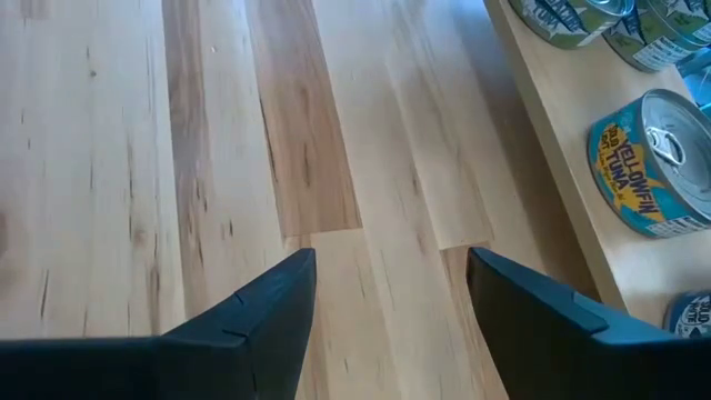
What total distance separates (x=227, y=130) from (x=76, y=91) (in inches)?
2.57

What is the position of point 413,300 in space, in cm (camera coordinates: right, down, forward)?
(2.7, 5.3, 19.0)

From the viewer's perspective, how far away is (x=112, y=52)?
0.173m

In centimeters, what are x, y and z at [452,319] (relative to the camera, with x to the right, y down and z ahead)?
(4.9, 6.4, 19.5)

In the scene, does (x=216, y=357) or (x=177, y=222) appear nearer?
(x=216, y=357)

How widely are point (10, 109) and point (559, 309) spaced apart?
8.18 inches

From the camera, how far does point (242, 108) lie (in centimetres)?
19.0

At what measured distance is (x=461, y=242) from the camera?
0.215 m

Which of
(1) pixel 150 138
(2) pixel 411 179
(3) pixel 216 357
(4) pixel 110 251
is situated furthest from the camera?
(2) pixel 411 179

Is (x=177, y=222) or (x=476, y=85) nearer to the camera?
(x=177, y=222)

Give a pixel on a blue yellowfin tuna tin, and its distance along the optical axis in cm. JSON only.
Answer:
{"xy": [656, 167], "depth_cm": 18.4}

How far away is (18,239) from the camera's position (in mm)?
134

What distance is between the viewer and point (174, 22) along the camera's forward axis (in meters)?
0.191

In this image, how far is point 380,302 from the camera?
0.598 feet

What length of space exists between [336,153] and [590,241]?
15.1cm

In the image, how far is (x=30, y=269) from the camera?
0.133 m

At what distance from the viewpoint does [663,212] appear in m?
0.191

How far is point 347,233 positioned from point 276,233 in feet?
0.120
